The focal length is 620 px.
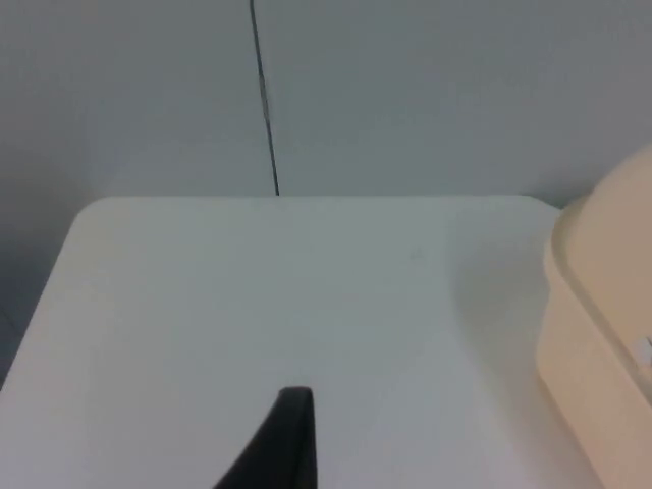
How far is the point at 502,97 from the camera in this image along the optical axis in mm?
592

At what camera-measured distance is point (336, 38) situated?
0.551m

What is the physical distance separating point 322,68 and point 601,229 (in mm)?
294

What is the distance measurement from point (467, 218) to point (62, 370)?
410 mm

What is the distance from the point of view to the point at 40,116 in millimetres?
617

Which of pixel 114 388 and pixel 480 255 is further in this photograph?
pixel 480 255

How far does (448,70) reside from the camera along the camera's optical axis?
57.3cm

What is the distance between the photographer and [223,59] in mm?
568

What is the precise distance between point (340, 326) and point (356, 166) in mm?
185

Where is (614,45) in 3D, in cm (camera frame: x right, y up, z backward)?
(25.0, 18.5, -55.3)

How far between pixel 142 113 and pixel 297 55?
0.547 ft

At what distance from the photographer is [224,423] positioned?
494 millimetres

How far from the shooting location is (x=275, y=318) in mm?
566

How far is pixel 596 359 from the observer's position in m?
0.407

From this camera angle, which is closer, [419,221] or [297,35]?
[297,35]

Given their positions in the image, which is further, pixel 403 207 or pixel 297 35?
pixel 403 207

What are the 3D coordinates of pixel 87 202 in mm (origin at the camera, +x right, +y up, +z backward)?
(-269, 59, -697)

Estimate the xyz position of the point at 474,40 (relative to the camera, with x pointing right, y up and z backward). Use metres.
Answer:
(0.126, 0.189, -0.551)

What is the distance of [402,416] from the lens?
49.4 cm

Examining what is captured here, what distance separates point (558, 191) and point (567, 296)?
292mm

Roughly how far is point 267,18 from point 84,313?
1.019ft
